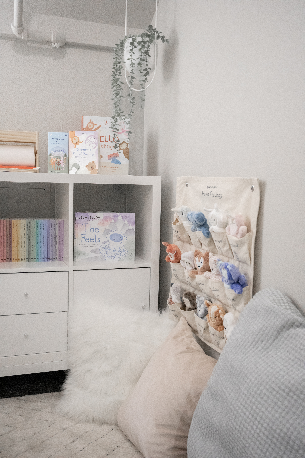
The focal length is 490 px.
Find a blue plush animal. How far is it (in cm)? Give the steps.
Position in the image: (232, 277)
Edge pixels: (221, 262), (242, 292)
Apparent size = sqrt((242 - 221)^2 + (292 - 262)^2) = 37 px
Physical size: about 12.4 cm
Depth = focal length * physical size / apparent size = 490 * 12.4 / 37 = 164.2 cm
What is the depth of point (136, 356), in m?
1.926
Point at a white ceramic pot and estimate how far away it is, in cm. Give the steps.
Position in the image: (137, 58)
Edge pixels: (124, 46), (152, 71)
Apparent size = sqrt((152 - 124)^2 + (71 - 46)^2) = 38 px
Physical size: about 17.8 cm
Depth = focal length * physical size / apparent size = 490 * 17.8 / 38 = 229.5 cm
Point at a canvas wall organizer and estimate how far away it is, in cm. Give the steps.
Position in the image: (212, 253)
Edge pixels: (205, 342), (218, 177)
Apparent size = sqrt((218 - 205)^2 + (342 - 177)^2) = 166 px
Physical size: about 61.8 cm
Depth = focal length * physical size / apparent size = 490 * 61.8 / 166 = 182.4 cm
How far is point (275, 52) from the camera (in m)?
1.563
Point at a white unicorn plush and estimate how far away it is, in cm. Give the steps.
Position in the image: (217, 219)
Edge pixels: (215, 204), (221, 231)
Apparent size = sqrt((221 - 215)^2 + (231 - 204)^2) = 28 px
Physical size: about 10.1 cm
Depth = focal length * physical size / apparent size = 490 * 10.1 / 28 = 176.8 cm
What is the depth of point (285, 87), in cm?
152.7
